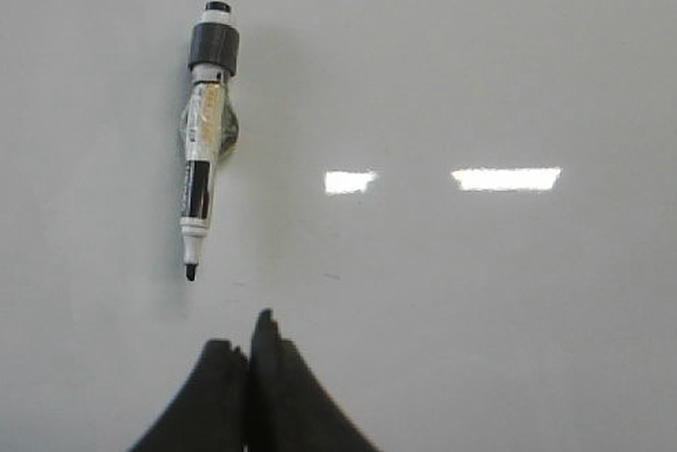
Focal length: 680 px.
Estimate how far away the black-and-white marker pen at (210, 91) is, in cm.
33.7
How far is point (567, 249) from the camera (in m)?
0.347
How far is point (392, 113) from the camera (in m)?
0.354
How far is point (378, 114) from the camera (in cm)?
35.5
